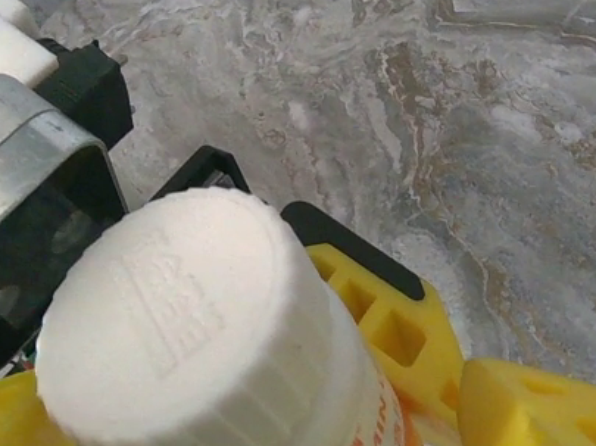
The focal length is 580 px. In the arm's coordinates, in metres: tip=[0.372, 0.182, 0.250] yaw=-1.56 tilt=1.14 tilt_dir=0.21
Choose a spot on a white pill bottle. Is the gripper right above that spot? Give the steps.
White pill bottle: at (205, 364)
Going straight down, the gripper lands at: (267, 390)
Gap right in the picture: about 0.006 m (measured parallel to the ground, though from here the point appears left of the landing spot)
Gap up in the picture: about -0.007 m (measured parallel to the ground, though from here the point appears above the landing spot)
Picture right, in the arm's axes = (cos(yaw), sin(yaw)) = (cos(-1.56), sin(-1.56)) = (0.011, -1.000)
Picture up, in the arm's axes = (-sin(yaw), cos(yaw)) = (1.000, 0.011)
Move = gap right * picture right + gap up * picture up = 0.006 * (0.011, -1.000) + (-0.007) * (1.000, 0.011) = (-0.007, -0.006) m
Goal = tip + move = (0.372, 0.182) + (-0.007, -0.006) = (0.365, 0.176) m
Distance to move = sqrt((-0.007)^2 + (-0.006)^2) = 0.009 m
Lined up (within 0.02 m)? 0.009 < 0.02, so yes
